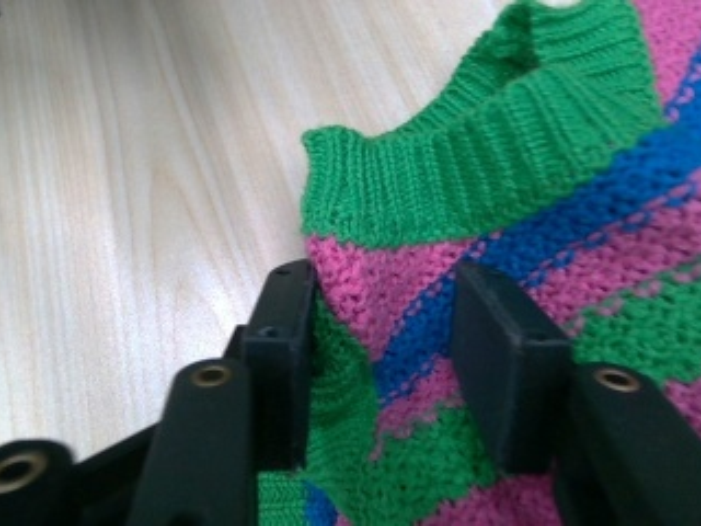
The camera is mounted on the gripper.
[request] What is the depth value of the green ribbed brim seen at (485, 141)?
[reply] 0.094 m.
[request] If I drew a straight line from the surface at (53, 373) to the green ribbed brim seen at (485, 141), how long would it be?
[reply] 0.130 m.
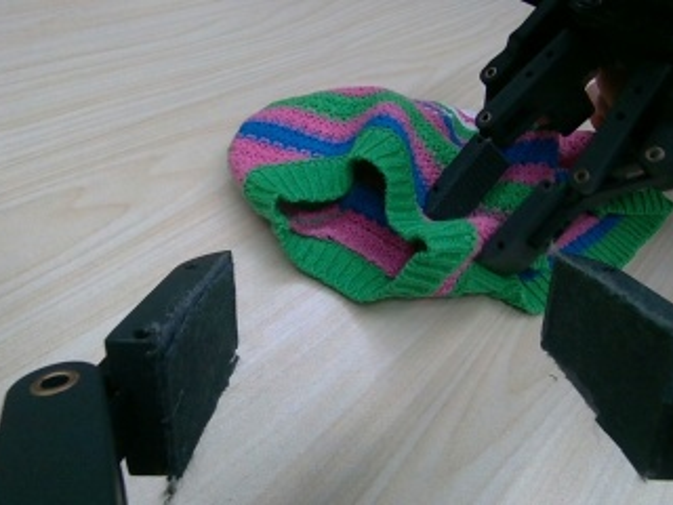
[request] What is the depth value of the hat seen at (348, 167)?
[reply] 0.203 m.
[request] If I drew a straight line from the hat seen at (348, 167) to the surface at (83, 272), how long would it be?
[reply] 0.115 m.
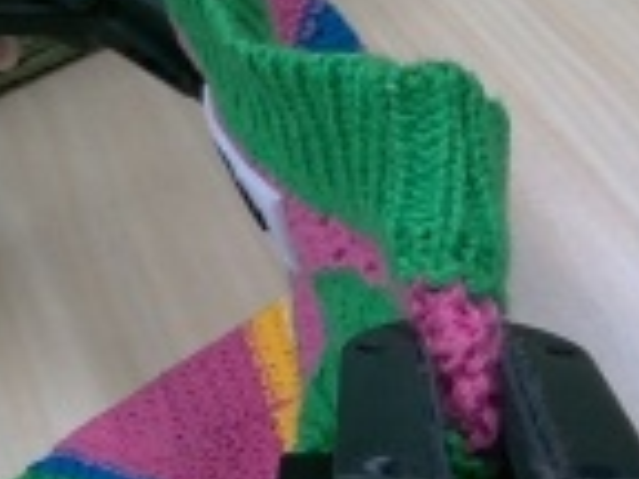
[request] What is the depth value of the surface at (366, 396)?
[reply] 0.088 m.
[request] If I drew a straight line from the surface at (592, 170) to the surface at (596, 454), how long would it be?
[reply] 0.239 m.
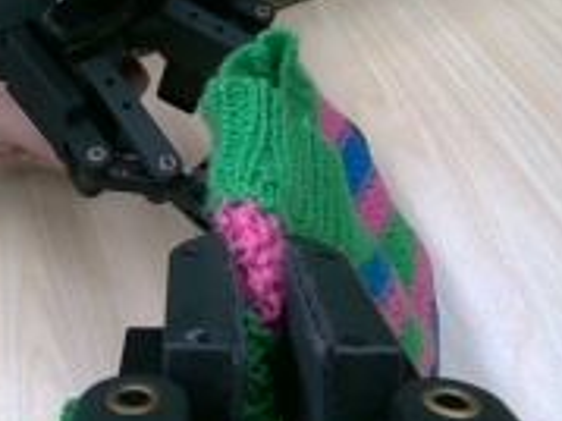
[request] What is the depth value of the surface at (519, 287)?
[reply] 0.278 m.
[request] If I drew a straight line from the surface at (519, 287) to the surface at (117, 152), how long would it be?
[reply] 0.163 m.
